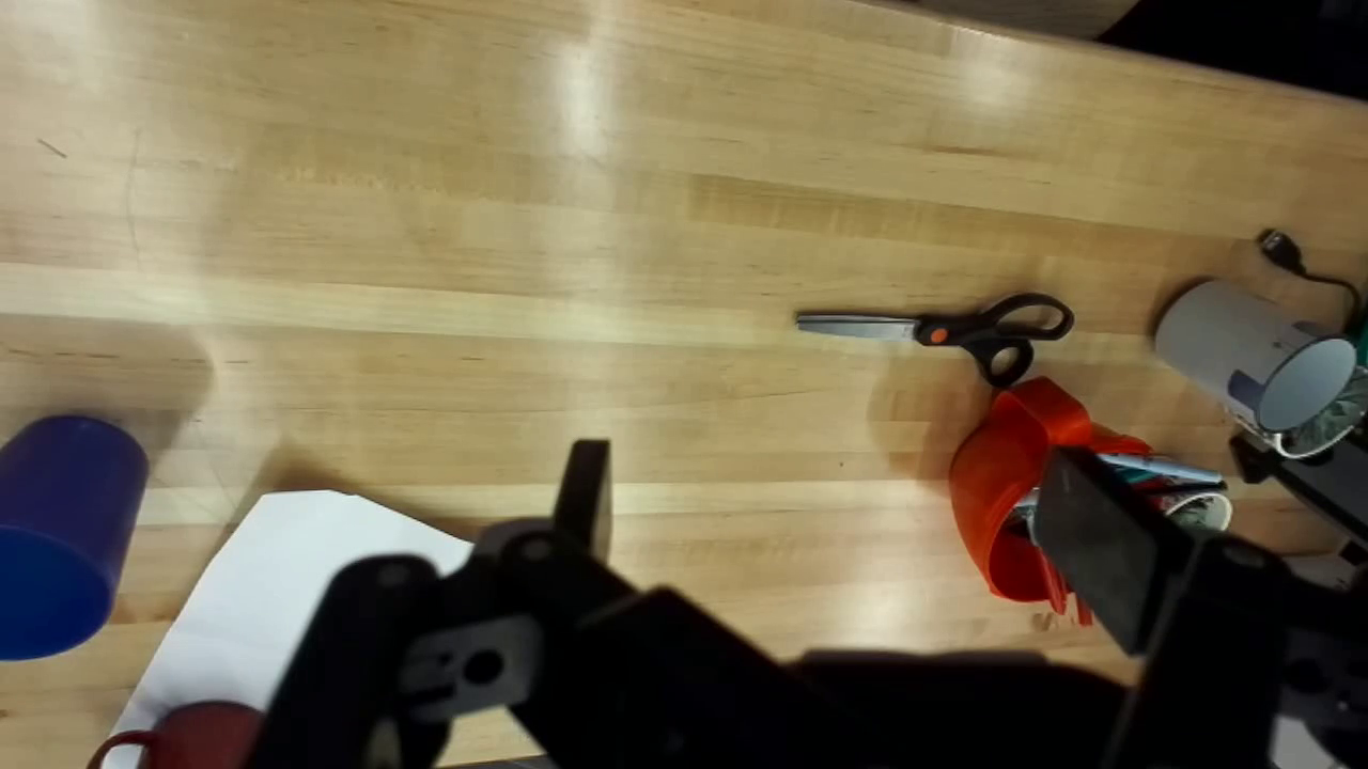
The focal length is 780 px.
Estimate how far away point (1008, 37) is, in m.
0.423
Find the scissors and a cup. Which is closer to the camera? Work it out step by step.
Scissors: at (976, 332), depth ≈ 51.0 cm
Cup: at (73, 463), depth ≈ 37.4 cm
Depths: 37.4 < 51.0
Closer to the camera: cup
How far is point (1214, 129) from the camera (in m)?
0.492
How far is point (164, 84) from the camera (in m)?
0.336
